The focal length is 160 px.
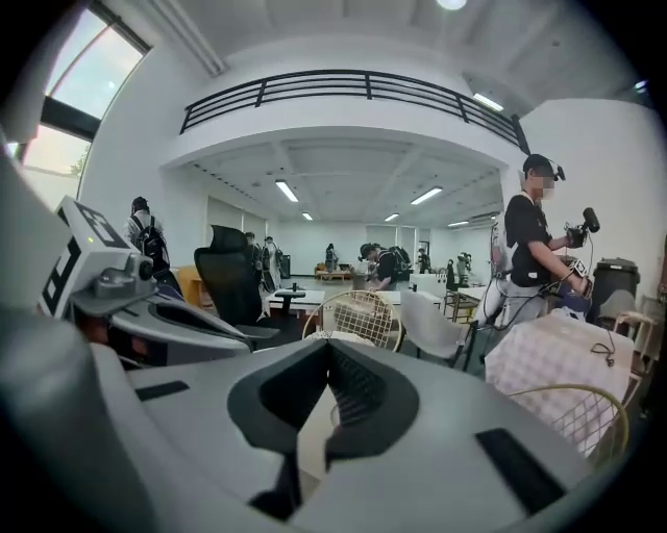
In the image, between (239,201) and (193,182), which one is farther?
(239,201)

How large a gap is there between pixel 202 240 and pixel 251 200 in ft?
7.276

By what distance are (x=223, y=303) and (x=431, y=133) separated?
8.453ft

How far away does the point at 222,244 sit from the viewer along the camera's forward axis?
823 mm

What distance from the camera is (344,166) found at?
269.0cm

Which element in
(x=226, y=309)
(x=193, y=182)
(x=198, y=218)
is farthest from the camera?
(x=198, y=218)

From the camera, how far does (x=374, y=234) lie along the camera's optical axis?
503.1 centimetres

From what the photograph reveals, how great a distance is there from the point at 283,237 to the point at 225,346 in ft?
17.633

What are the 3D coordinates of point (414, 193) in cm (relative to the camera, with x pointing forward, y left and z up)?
(363.8, -215.5, 182.5)

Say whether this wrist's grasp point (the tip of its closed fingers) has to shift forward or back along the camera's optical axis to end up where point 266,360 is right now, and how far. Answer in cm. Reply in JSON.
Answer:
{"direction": "back", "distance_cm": 4.1}

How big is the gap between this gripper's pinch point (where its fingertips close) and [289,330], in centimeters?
108.4

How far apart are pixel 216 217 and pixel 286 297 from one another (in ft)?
11.155

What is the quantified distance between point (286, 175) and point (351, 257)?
311.8 centimetres

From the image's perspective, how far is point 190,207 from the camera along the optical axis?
232.3 centimetres

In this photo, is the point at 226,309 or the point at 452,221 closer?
the point at 226,309

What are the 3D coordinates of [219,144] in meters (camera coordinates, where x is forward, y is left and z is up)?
(1.468, 1.438, 1.524)

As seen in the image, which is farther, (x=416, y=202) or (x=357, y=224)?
(x=357, y=224)

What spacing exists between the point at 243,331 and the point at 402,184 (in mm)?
3925

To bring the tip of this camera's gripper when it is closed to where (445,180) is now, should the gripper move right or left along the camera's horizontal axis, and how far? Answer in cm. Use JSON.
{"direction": "right", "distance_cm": 244.3}

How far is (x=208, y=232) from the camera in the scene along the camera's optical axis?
296.7 centimetres

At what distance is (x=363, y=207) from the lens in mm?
4569

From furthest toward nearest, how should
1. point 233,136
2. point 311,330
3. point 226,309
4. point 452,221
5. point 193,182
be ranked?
point 452,221 → point 193,182 → point 233,136 → point 311,330 → point 226,309

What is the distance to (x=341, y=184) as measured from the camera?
3500mm

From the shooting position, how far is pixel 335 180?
330.8cm

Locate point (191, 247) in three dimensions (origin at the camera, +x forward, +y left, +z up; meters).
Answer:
(2.508, 2.790, 0.311)

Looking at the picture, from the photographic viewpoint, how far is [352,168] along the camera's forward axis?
2740mm

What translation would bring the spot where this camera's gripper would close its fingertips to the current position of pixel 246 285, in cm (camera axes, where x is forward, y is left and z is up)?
(93.5, 60.3, -11.1)
